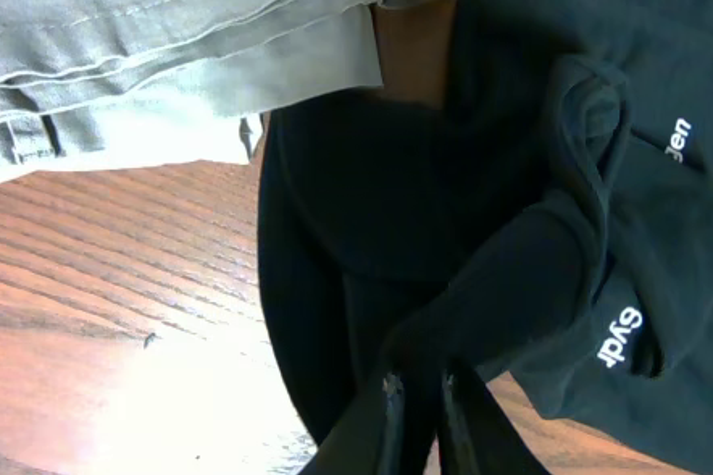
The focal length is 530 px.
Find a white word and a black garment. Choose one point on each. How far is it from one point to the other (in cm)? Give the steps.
White word: at (629, 322), depth ≈ 24.1 cm
Black garment: at (686, 97), depth ≈ 26.9 cm
Offset across the image ≈ 11.6 cm
Depth offset = 26.9 − 24.1 = 2.8 cm
Distance = √(offset across the image² + depth offset²) = √(11.6² + 2.8²) = 11.9 cm
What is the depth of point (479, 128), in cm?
24.1
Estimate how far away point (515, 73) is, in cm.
24.6
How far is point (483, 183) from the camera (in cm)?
23.7
